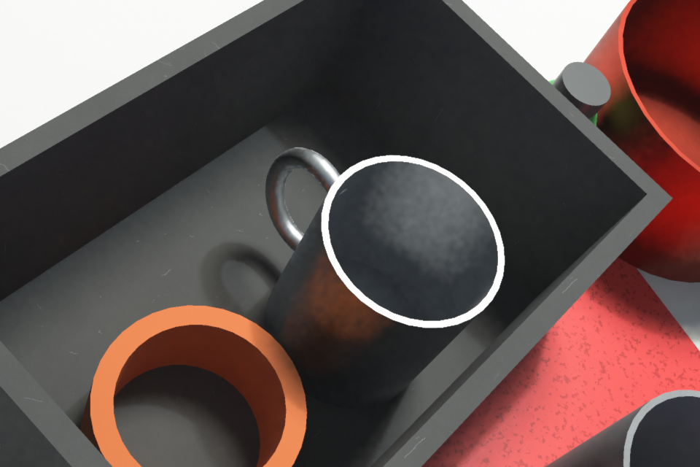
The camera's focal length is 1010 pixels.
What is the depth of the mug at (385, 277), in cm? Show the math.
Actual span ≈ 11.1 cm
Endpoints: (279, 277), (501, 278)
Span in the image = √((501 − 279)² + (278 − 277)²) = 222 px
Depth = focal length × actual span / span in the image = 1010 × 11.1 / 222 = 50.5 cm
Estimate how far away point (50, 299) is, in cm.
49.3
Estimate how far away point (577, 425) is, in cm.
55.8
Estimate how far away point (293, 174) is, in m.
0.577
